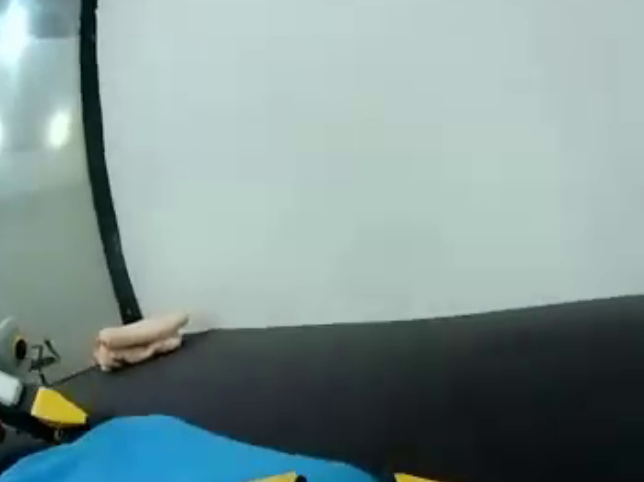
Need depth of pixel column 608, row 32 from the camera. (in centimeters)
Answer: Estimated at 27.6 centimeters.
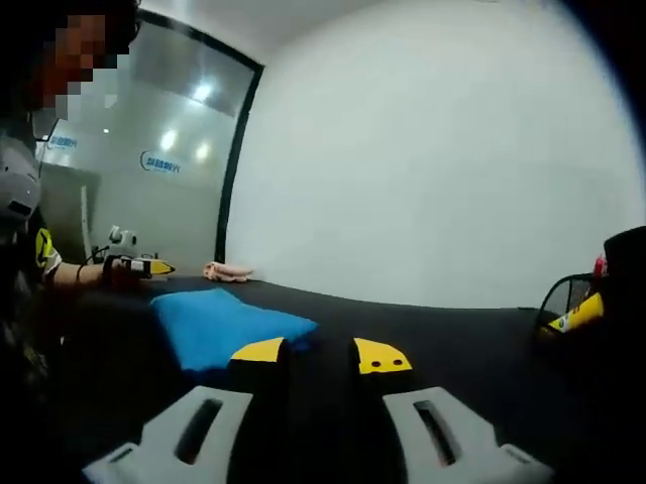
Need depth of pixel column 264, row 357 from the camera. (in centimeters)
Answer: Estimated at 8.0 centimeters.
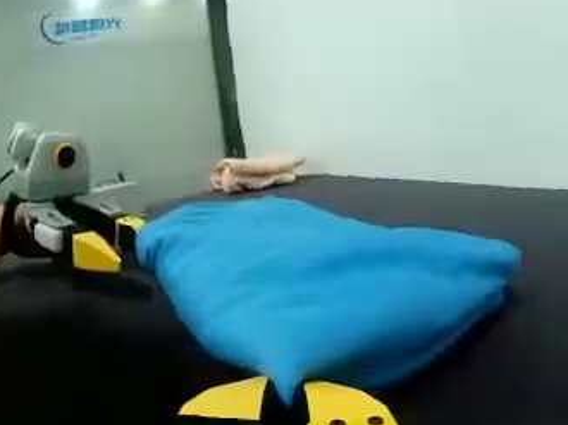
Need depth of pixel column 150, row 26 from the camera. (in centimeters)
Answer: Estimated at 95.9 centimeters.
